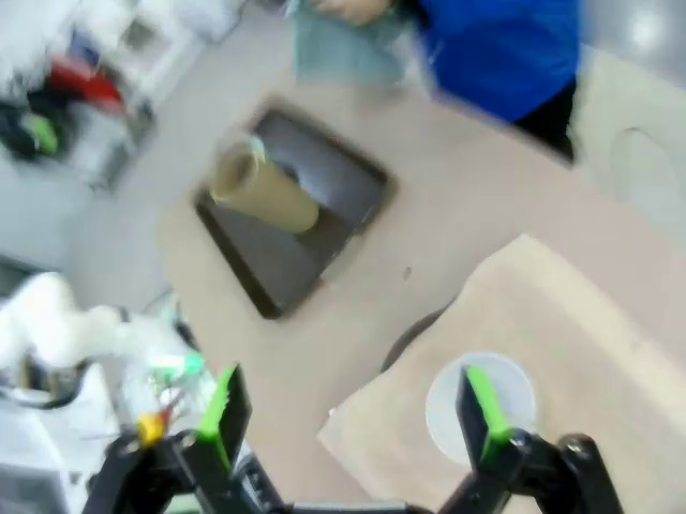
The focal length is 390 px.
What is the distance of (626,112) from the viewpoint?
1176 millimetres

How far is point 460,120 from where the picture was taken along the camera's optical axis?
0.521m

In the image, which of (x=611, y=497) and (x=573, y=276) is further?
(x=573, y=276)

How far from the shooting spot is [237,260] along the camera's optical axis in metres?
0.660

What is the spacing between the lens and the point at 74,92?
110.76 inches

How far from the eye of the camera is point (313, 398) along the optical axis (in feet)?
1.693

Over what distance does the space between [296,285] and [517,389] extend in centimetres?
35.5

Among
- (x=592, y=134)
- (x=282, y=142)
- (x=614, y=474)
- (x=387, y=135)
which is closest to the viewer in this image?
(x=614, y=474)

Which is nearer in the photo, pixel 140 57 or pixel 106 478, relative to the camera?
pixel 106 478

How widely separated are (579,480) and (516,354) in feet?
1.134

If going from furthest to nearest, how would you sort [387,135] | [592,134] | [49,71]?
[49,71] → [592,134] → [387,135]

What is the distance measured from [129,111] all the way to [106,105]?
0.276 m

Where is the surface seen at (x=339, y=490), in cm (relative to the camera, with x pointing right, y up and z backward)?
(-1.2, -29.7, -45.4)

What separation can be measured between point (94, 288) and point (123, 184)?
1008mm

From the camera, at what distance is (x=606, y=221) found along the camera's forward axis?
0.383 meters

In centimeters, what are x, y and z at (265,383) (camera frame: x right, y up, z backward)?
(-12.7, -18.0, -56.4)

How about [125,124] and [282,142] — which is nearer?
[282,142]

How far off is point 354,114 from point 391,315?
356mm

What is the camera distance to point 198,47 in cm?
334.1

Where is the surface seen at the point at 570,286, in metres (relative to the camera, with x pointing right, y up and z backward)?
(0.246, -0.023, -0.382)

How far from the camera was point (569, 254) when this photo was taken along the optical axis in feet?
1.303

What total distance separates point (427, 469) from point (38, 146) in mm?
4149

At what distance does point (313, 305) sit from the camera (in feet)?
1.840
